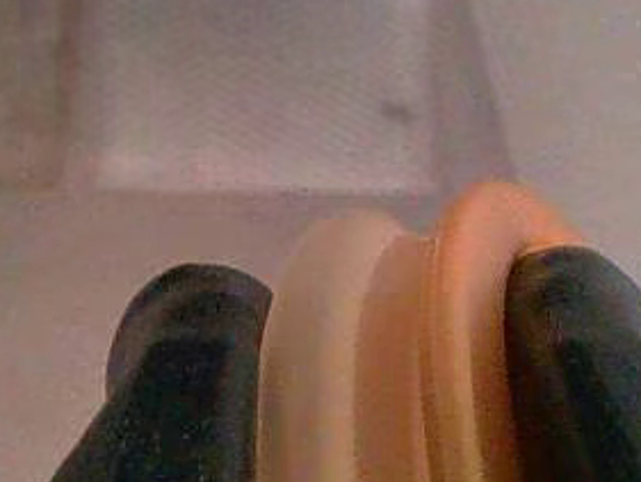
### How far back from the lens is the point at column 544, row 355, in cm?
7.2 centimeters

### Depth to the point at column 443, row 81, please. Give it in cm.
77.4 centimeters

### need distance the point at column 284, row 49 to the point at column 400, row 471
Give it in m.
0.727 meters

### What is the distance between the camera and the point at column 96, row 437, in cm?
6.7 centimeters

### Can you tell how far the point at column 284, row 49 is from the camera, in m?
0.774 meters

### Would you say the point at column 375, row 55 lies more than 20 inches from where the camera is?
yes

